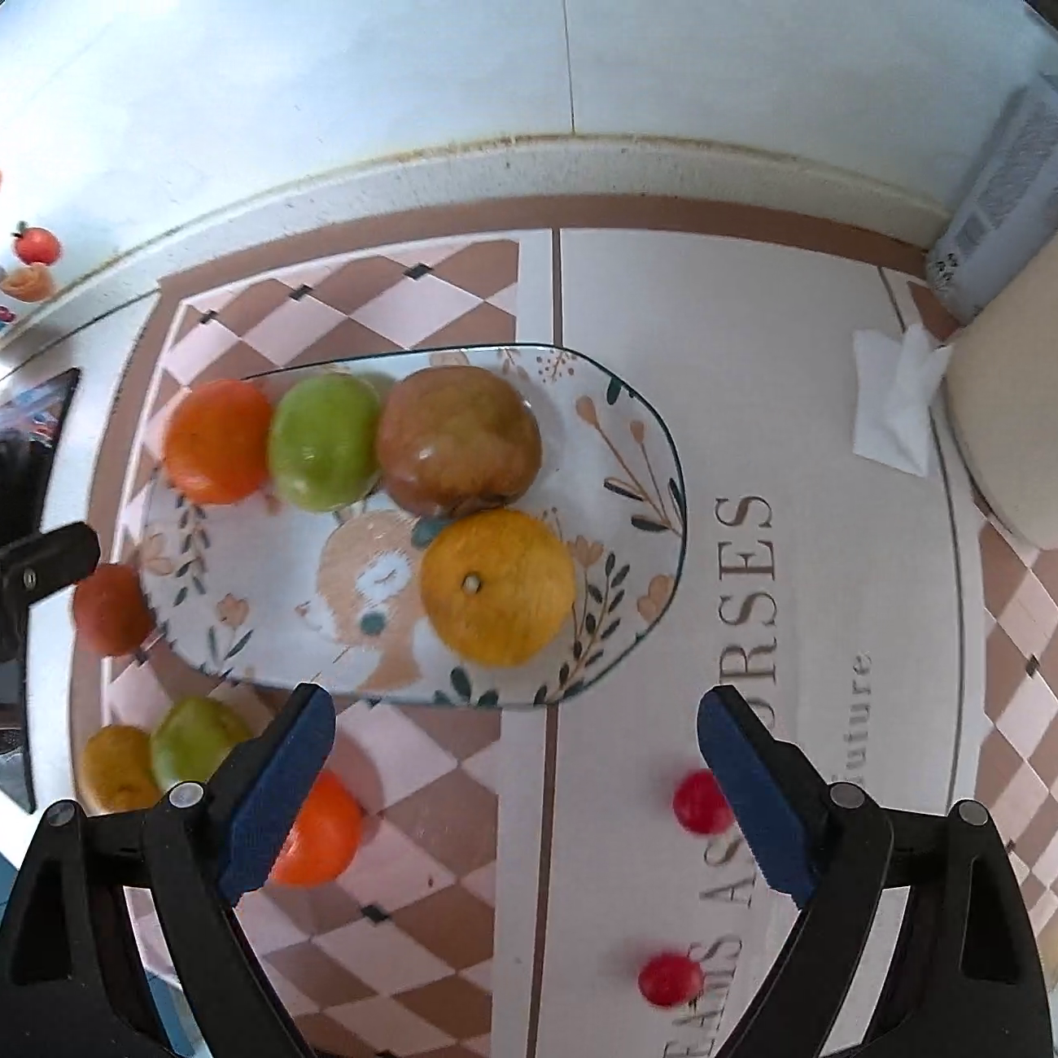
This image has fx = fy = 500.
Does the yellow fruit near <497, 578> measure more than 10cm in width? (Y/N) N
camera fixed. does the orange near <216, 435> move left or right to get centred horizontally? right
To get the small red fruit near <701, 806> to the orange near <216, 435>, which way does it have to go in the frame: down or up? up
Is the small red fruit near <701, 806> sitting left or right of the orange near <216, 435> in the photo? right
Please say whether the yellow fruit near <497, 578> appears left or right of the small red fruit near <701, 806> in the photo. left
